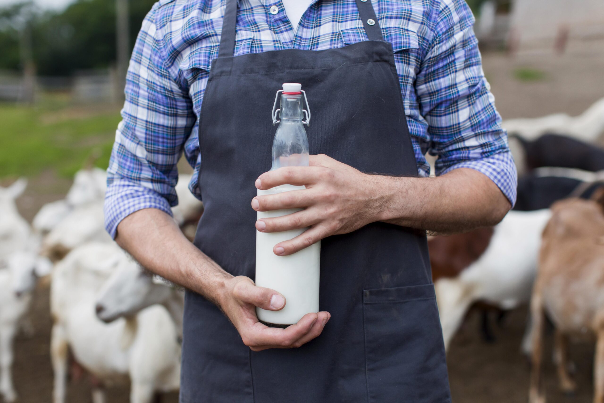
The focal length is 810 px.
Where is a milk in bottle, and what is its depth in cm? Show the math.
Pixel: (306, 259)
Opposite edges: (286, 324), (290, 83)
Apparent size = sqrt((290 - 286)^2 + (324 - 83)^2) = 241 px
Physical size: about 32.0 cm
Depth = focal length * physical size / apparent size = 810 * 32.0 / 241 = 107.6 cm
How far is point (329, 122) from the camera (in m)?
1.139
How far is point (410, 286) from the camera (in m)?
1.176
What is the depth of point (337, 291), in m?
1.150
